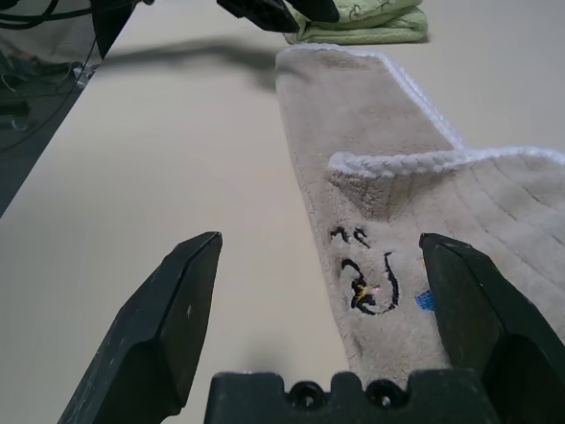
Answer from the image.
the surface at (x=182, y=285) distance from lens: 91 millimetres
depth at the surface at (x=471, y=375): 63 millimetres
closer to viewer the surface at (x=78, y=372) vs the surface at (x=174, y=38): the surface at (x=78, y=372)
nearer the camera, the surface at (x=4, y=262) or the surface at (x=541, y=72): the surface at (x=4, y=262)
